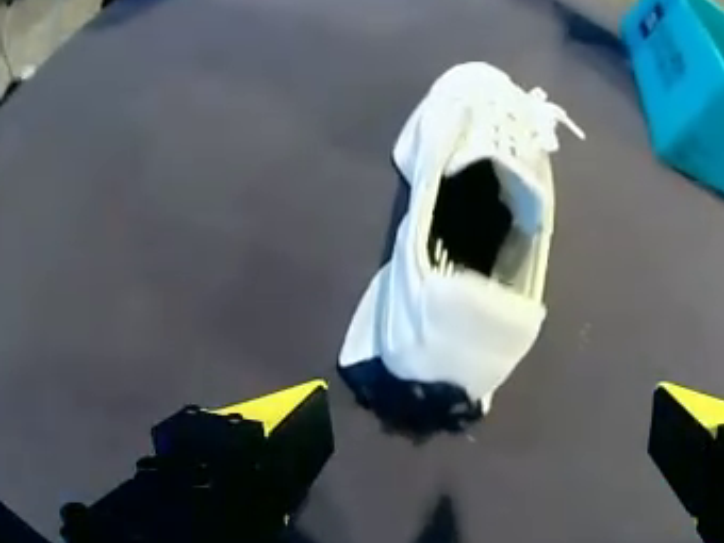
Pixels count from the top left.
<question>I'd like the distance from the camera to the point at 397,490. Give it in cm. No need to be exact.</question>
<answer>23 centimetres</answer>
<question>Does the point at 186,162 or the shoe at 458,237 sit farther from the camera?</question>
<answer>The point at 186,162</answer>
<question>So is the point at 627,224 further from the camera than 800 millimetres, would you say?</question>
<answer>No</answer>
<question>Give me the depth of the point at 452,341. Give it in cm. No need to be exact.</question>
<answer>17 centimetres</answer>
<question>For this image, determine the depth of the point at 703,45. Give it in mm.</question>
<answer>349 millimetres</answer>
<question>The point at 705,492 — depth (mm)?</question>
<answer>64 millimetres</answer>
